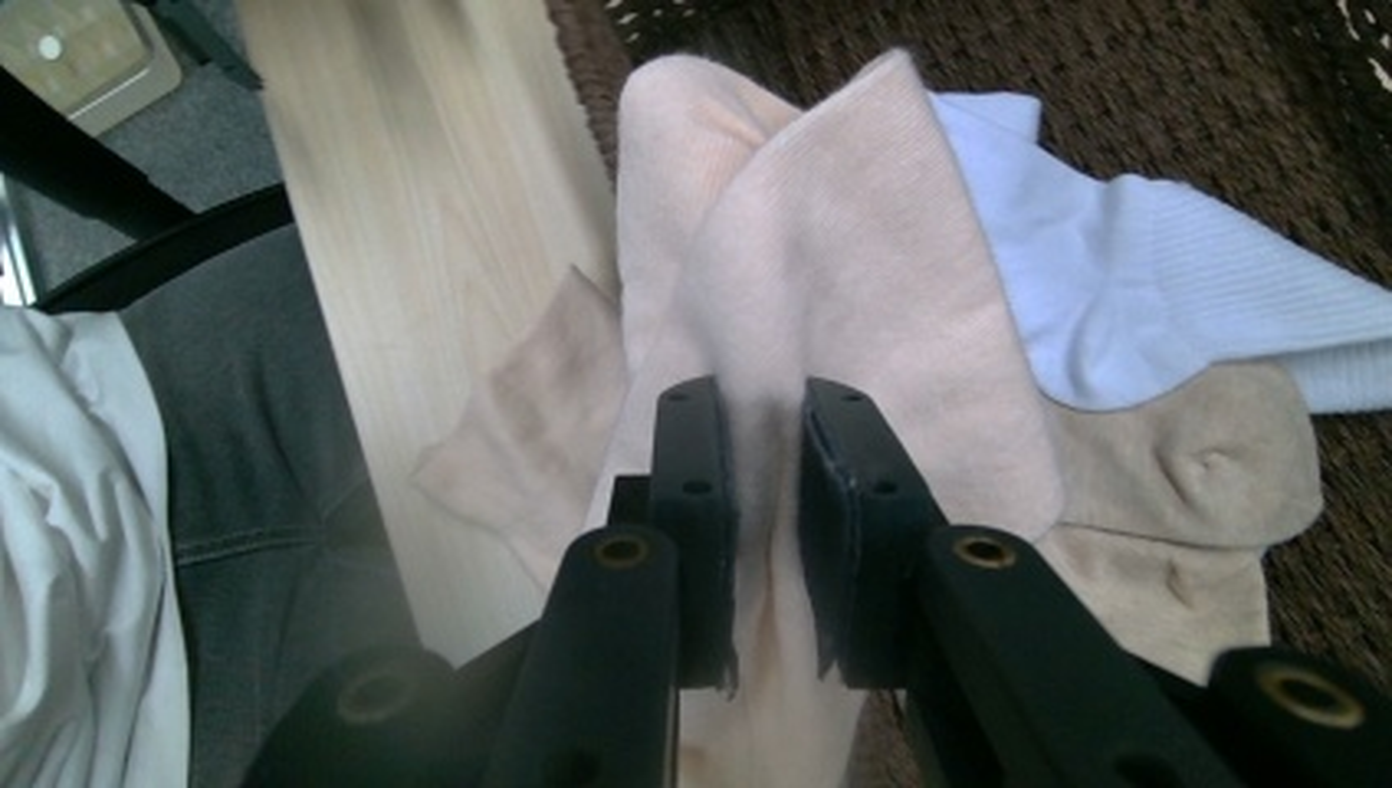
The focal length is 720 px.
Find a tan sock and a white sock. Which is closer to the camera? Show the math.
Tan sock: pixel (1199, 494), depth ≈ 22.5 cm
White sock: pixel (1150, 280), depth ≈ 24.9 cm
Compare the depths: 22.5 < 24.9
Closer to the camera: tan sock
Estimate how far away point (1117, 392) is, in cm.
24.0
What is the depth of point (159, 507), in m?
0.382
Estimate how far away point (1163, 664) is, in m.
0.235
